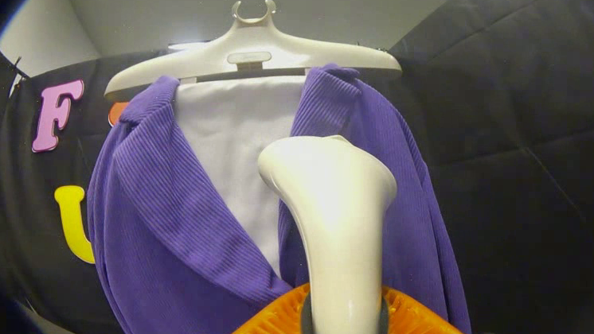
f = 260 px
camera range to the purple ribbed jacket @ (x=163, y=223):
17.3 cm.
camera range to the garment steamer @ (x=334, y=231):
12.1 cm.
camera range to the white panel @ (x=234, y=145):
23.7 cm.
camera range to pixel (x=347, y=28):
270.7 cm.
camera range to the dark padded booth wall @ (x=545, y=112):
34.5 cm.
